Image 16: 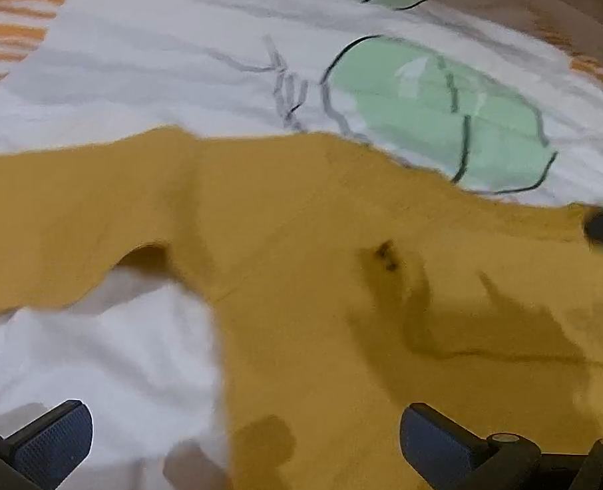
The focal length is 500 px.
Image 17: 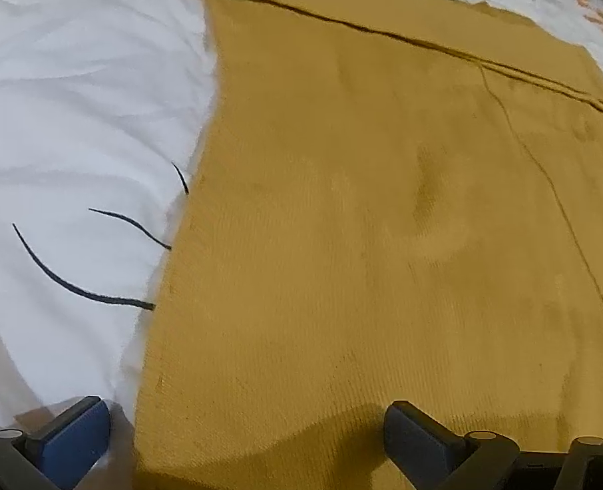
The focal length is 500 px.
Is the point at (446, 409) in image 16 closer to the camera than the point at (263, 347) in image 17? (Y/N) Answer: N
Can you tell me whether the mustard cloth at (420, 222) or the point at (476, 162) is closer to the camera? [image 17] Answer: The mustard cloth at (420, 222)
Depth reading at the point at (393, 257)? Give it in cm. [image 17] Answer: Around 17.7cm
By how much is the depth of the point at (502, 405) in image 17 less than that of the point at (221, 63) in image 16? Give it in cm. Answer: 24.5cm
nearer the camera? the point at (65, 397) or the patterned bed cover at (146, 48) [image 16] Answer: The point at (65, 397)
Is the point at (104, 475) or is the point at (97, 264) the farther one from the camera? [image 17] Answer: The point at (97, 264)
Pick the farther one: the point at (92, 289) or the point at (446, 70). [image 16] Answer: The point at (446, 70)
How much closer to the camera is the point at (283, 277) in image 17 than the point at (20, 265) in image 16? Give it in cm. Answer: 2.9cm
